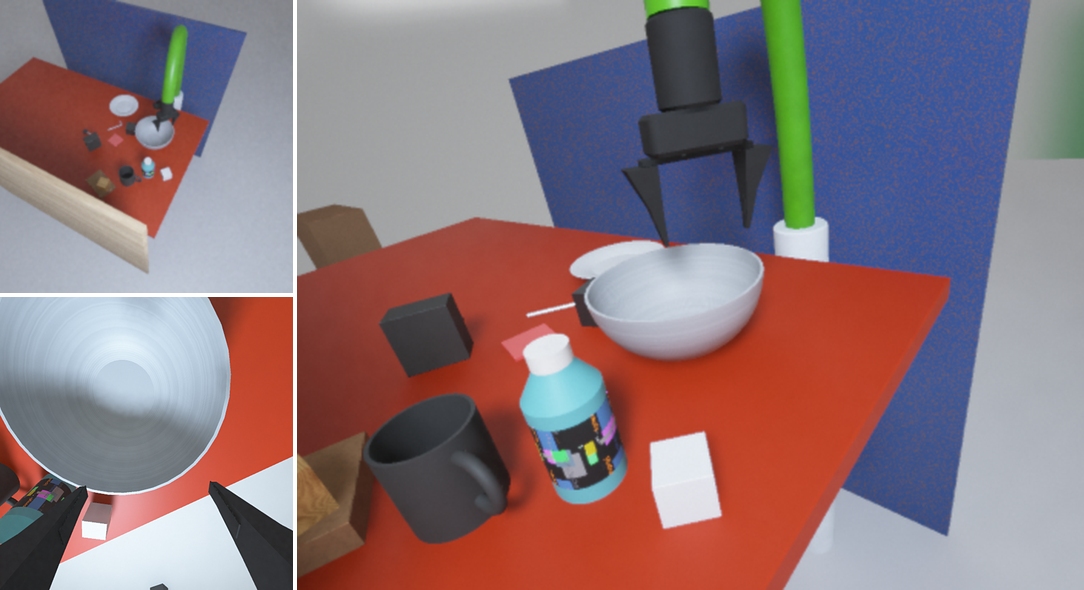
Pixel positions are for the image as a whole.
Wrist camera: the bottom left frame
[request] Please identify which of the block near x=97, y=521 and the bowl near x=113, y=386 is nearest the camera.
[reply] bowl
[request] Say whether the spot at pixel x=164, y=447 is located less than 0.1 metres from the camera that shot this. True or false?
[reply] false
[request] how far away is the bottle near x=33, y=505 from the camera in this shot
Report lengths in m. Just the number.
[reply] 0.189
[request] Estimate the distance between the camera and the spot at pixel x=231, y=363. Report lengths in m. Just the number.
[reply] 0.182
[request] Is the spot at pixel x=188, y=526 nearer the camera than the spot at pixel x=134, y=398 is? True or false?
[reply] false
[request] Which is closest to the camera between the spot at pixel x=231, y=477 and the spot at pixel x=203, y=426?
[reply] spot at pixel x=203, y=426
[request] The spot at pixel x=137, y=321 is how far from the camera in m? Just the number.
[reply] 0.146
